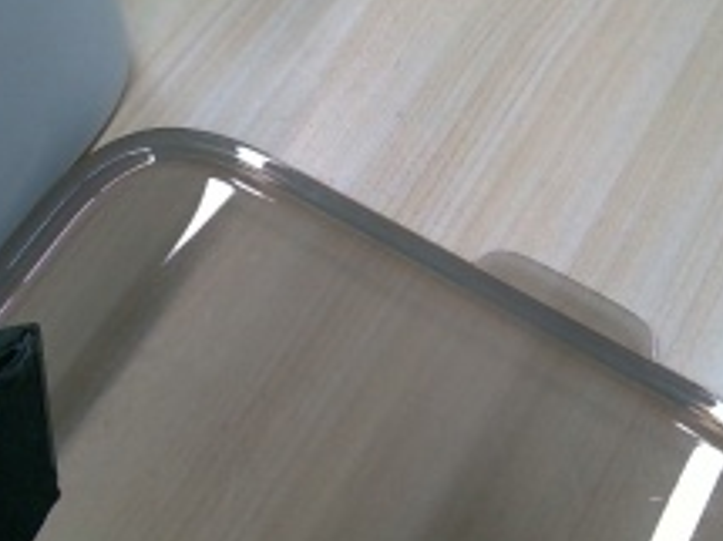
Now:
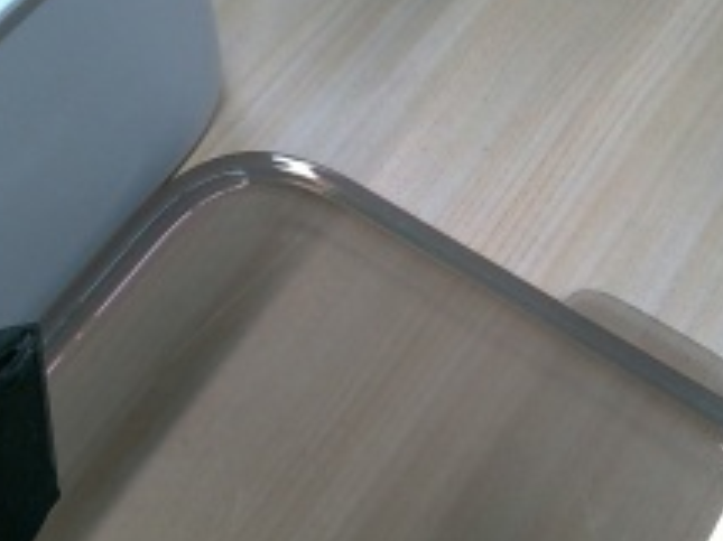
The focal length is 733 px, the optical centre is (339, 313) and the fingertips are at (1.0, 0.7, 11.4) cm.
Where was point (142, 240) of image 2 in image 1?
[57, 220]
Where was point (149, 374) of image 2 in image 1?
[70, 354]
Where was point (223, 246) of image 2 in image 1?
[139, 224]
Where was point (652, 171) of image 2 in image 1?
[563, 131]
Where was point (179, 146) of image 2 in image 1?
[89, 124]
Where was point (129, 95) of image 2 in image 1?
[24, 75]
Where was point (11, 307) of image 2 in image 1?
out of view
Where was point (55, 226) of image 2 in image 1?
out of view
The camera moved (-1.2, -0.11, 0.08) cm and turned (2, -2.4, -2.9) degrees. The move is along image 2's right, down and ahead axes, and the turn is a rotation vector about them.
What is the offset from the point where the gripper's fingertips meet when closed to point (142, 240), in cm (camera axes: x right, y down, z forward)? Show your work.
In image 1: (57, 220)
Lens distortion: small
With the camera's turn undone = (57, 220) rotated by (-2, 2.4, 2.9) degrees = (97, 234)
Parallax in x = 97 − 142 = -45 px
Pixels from centre = 97 − 339 = -242 px
Depth = (focal length × move right − pixels from centre × move ahead) ÷ parallax = (733 × (-1.2) − (-242) × 0.08) ÷ (-45) = (-879.6 − (-19.36)) ÷ (-45) = -860.24 ÷ (-45) = 19.1 cm
Right of the camera = (x − centre x) × depth ÷ focal length = (142 − 339) × 19.1 ÷ 733 = -5.1 cm
Down from the camera = (y − centre y) × depth ÷ focal length = (240 − 313) × 19.1 ÷ 733 = -1.9 cm
Offset = (right, down, depth) − fingertips = (-5.1, -1.9, 19.1) − (1.0, 0.7, 11.4) = (-6.1, -2.6, 7.7) cm
If I closed now, would that point be between the fingertips? no
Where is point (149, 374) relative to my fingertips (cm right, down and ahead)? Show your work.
In image 1: (70, 354)
Lens distortion: small
With the camera's turn undone = (70, 354) rotated by (-2, 2.4, 2.9) degrees = (101, 366)
Parallax in x = 101 − 149 = -48 px
Pixels from centre = 101 − 339 = -238 px
Depth = (focal length × move right − pixels from centre × move ahead) ÷ parallax = (733 × (-1.2) − (-238) × 0.08) ÷ (-48) = (-879.6 − (-19.04)) ÷ (-48) = -860.56 ÷ (-48) = 17.9 cm
Right of the camera = (x − centre x) × depth ÷ focal length = (149 − 339) × 17.9 ÷ 733 = -4.6 cm
Down from the camera = (y − centre y) × depth ÷ focal length = (374 − 313) × 17.9 ÷ 733 = 1.5 cm
Offset = (right, down, depth) − fingertips = (-4.6, 1.5, 17.9) − (1.0, 0.7, 11.4) = (-5.6, 0.8, 6.5) cm
If I closed now, would that point be between the fingertips? no
